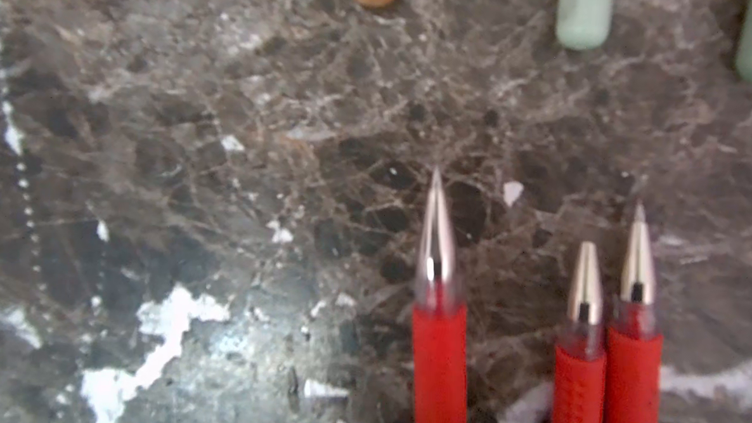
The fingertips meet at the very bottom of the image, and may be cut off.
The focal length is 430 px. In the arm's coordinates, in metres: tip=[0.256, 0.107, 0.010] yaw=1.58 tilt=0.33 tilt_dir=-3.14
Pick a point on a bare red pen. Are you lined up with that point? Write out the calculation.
Bare red pen: at (439, 314)
Spot straight below the gripper: (463, 410)
Error right in the image ≈ -0.005 m
Error up in the image ≈ 0.026 m
Image right, in the arm's axes = (cos(yaw), sin(yaw)) = (cos(1.58), sin(1.58)) = (-0.009, 1.000)
Image up, in the arm's axes = (-sin(yaw), cos(yaw)) = (-1.000, -0.009)
Move = error right · image right + error up · image up = -0.005 · (-0.009, 1.000) + 0.026 · (-1.000, -0.009) = (-0.026, -0.005) m
New position = tip + move = (0.256, 0.107) + (-0.026, -0.005) = (0.230, 0.102) m
Length of the move = √((-0.026)² + (-0.005)²) = 0.026 m
Lined up (within 0.02 m)? 0.026 ≥ 0.02, so no
